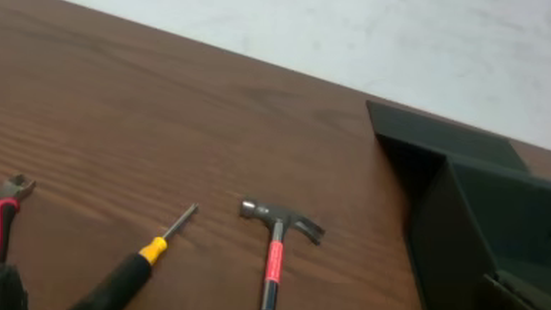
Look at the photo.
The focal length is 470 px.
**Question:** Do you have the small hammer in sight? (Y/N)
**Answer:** Y

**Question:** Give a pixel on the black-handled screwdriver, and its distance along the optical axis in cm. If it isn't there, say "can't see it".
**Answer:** (107, 302), 25.9 cm

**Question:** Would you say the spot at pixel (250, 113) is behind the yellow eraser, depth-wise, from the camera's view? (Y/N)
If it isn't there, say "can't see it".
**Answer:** can't see it

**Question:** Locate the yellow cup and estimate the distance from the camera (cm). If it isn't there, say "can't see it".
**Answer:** can't see it

